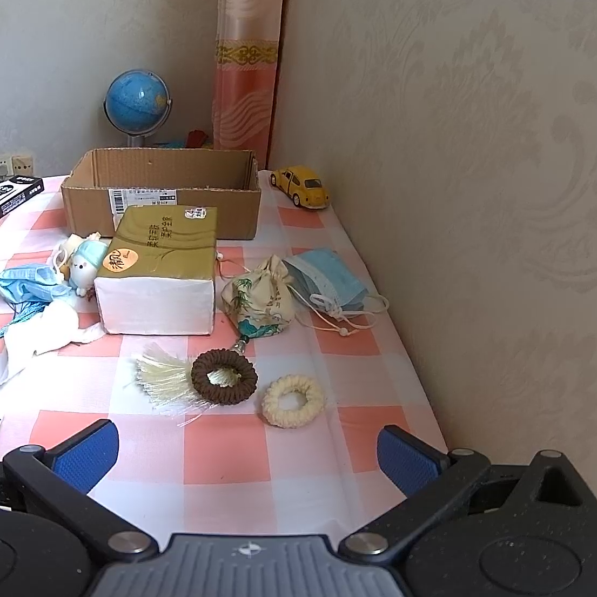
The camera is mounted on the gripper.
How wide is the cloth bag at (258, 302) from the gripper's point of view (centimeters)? 6 cm
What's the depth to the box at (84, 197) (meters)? 0.40 m
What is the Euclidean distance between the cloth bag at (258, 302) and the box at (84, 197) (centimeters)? 24 cm
